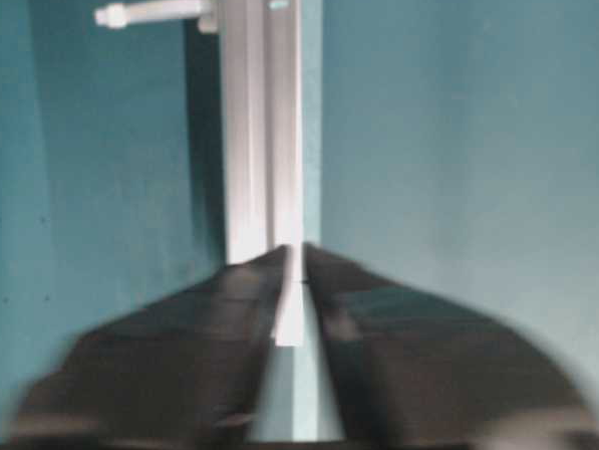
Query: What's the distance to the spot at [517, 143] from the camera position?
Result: 28.1 cm
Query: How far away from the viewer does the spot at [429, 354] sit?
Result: 7.7 cm
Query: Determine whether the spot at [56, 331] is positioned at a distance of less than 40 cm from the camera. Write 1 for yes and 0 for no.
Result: 1
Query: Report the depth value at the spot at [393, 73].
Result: 27.4 cm
